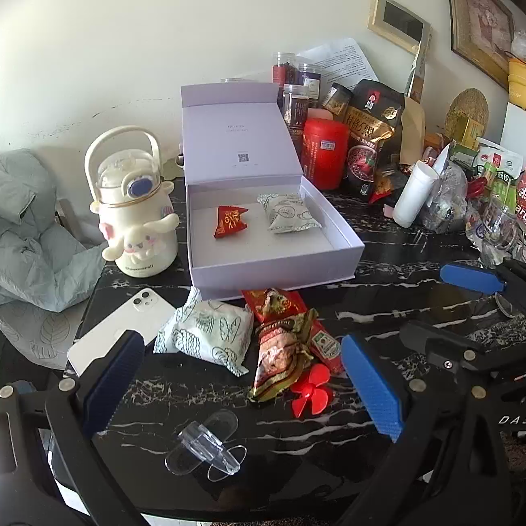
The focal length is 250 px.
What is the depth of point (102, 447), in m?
0.162
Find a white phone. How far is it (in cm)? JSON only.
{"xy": [146, 311], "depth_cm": 28.2}
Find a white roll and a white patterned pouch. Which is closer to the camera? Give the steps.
White roll: pixel (423, 178), depth ≈ 34.8 cm
White patterned pouch: pixel (211, 331), depth ≈ 22.7 cm
Depths: 22.7 < 34.8
Answer: white patterned pouch
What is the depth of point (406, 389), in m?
0.062
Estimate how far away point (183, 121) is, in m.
0.464
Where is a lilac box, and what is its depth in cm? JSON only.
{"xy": [238, 148], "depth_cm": 45.3}
